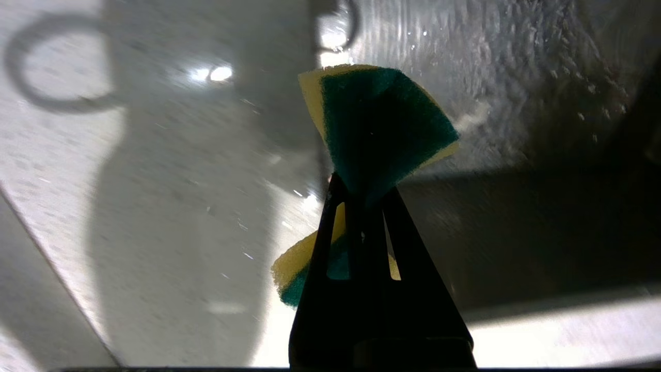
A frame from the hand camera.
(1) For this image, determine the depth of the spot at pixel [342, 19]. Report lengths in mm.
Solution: 360
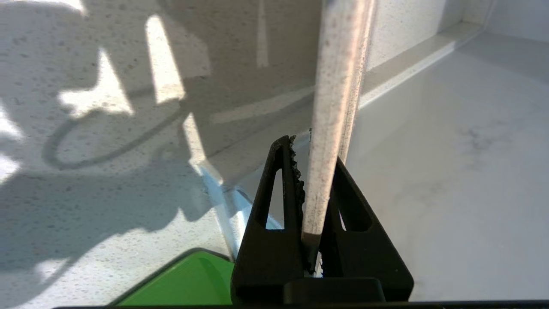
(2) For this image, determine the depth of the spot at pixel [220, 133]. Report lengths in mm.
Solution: 293
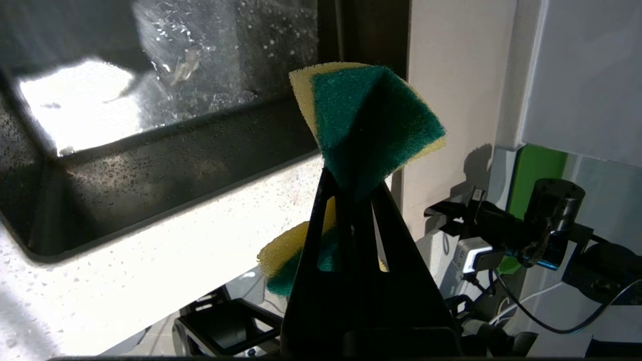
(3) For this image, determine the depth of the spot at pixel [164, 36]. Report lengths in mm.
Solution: 421
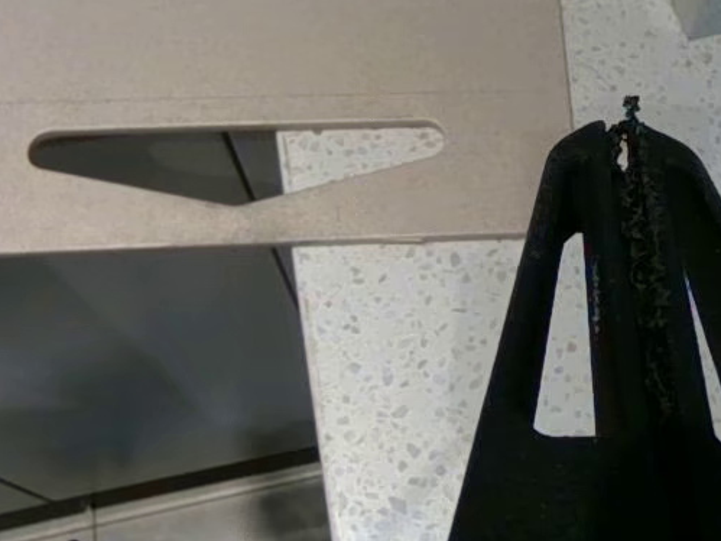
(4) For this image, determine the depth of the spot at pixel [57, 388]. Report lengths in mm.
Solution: 733
